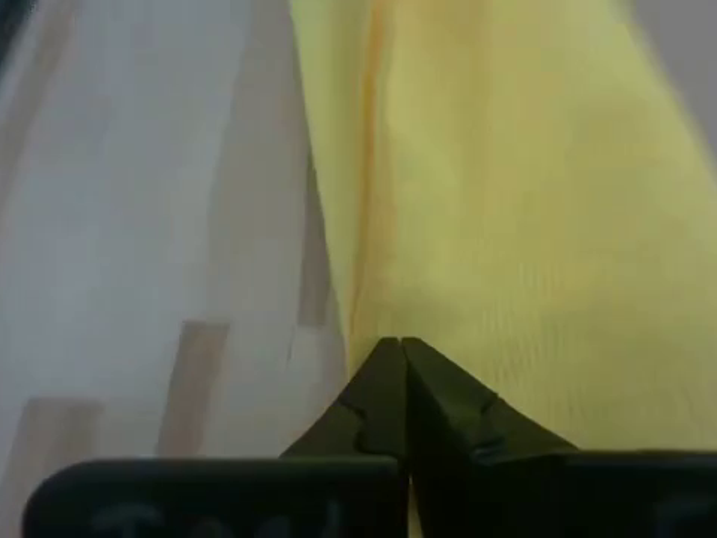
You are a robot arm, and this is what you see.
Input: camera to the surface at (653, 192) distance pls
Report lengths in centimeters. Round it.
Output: 13 centimeters
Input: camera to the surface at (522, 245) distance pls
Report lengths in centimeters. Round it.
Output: 13 centimeters
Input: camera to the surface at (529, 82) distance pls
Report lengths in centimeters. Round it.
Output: 15 centimeters
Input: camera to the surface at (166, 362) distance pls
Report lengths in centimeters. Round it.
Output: 14 centimeters
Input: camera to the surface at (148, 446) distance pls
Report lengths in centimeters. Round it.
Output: 13 centimeters
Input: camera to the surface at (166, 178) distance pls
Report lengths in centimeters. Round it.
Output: 17 centimeters
